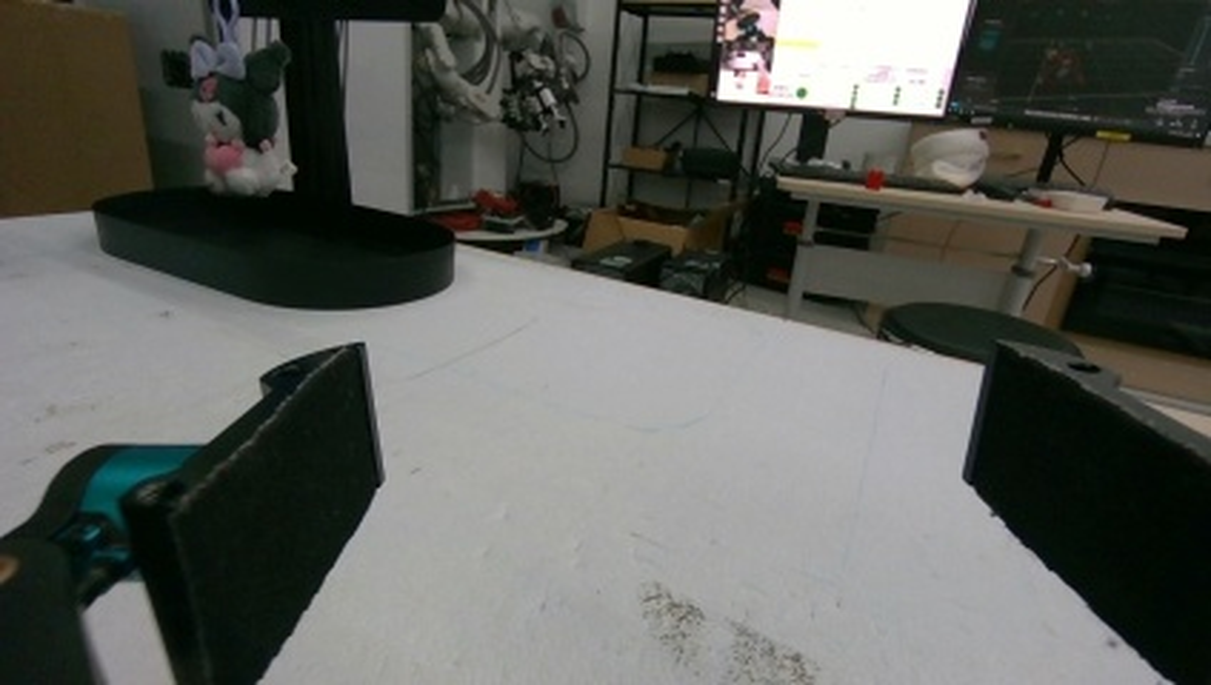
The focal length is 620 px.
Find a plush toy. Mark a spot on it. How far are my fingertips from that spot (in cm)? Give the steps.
Where the fingertips would meet: at (654, 377), depth ≈ 11.2 cm
Plush toy: at (238, 81), depth ≈ 48.0 cm
Ahead = object depth - fingertip depth = 48.0 - 11.2 = 36.8 cm
Right of the fingertips ≈ -29.5 cm
Down from the fingertips ≈ -20.9 cm
Straight-line distance = √(ahead² + right² + down²) = √(36.8² + (-29.5)² + (-20.9)²) = 51.6 cm
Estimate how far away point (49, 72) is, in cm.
162.6
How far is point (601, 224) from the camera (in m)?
2.758
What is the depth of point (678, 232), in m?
2.561
